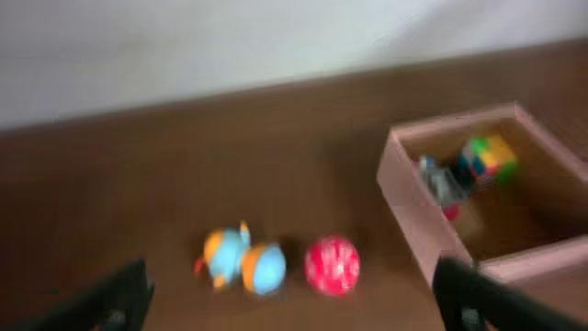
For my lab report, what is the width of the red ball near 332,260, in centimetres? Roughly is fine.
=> 6 centimetres
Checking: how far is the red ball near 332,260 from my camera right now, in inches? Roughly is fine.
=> 13 inches
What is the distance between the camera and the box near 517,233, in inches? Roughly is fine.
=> 16 inches
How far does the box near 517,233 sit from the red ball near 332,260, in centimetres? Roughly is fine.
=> 27 centimetres
